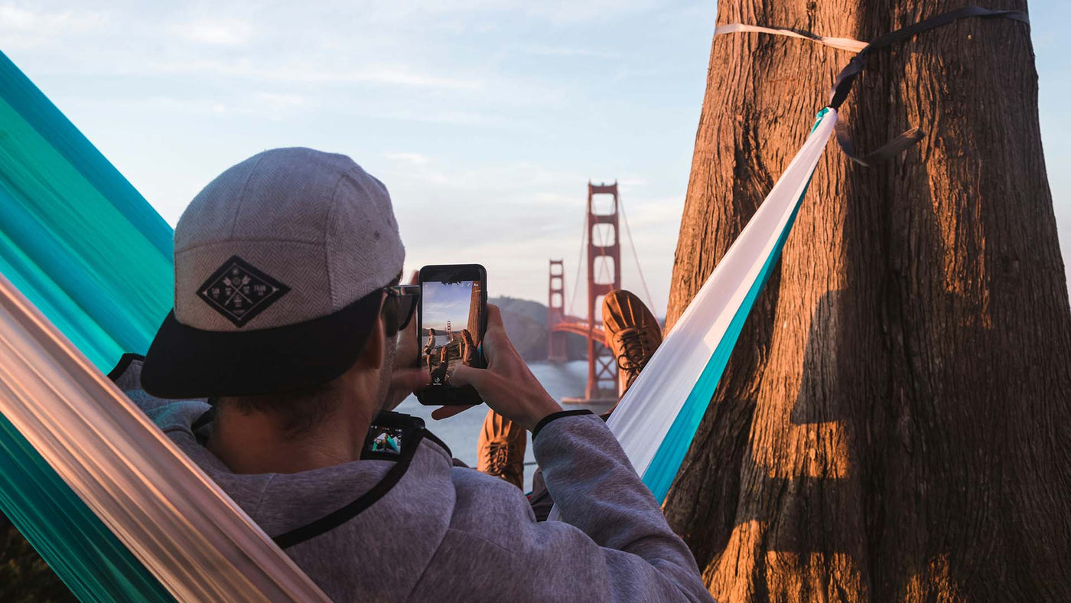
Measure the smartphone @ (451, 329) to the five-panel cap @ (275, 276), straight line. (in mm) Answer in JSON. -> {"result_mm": 278}
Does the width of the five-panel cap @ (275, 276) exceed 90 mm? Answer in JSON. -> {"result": true}
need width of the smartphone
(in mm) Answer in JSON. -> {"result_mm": 68}
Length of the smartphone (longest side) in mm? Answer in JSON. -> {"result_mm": 140}
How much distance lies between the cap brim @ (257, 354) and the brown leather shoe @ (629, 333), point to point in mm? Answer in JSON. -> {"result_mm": 1752}
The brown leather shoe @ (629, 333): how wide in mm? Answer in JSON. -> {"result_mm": 124}
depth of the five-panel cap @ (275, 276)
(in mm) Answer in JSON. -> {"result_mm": 921}
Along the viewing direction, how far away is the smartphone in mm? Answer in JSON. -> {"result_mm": 1167}
